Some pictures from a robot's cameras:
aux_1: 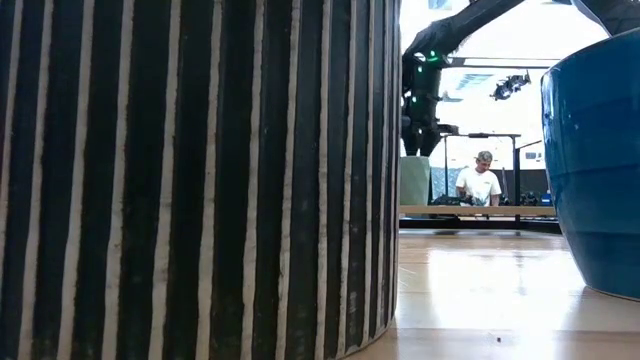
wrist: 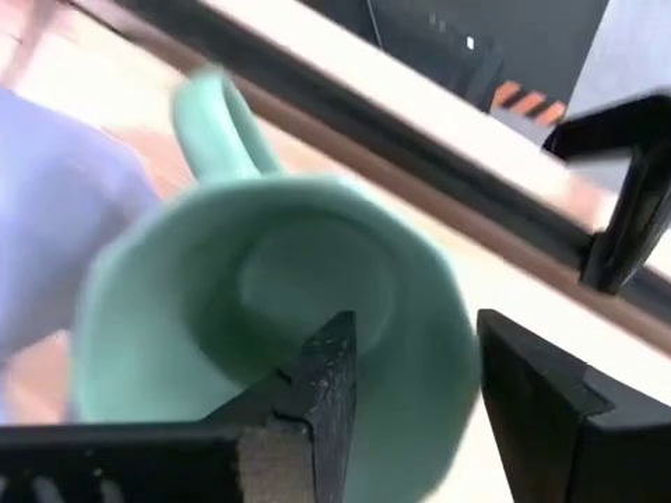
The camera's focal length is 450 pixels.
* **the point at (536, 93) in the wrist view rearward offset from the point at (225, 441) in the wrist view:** 1.002 m.
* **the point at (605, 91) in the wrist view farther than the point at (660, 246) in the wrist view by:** 0.786 m.
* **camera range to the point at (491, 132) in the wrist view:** 0.224 m.
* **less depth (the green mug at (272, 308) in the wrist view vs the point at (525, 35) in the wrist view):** The green mug at (272, 308) in the wrist view.
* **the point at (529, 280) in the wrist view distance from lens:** 0.190 m.
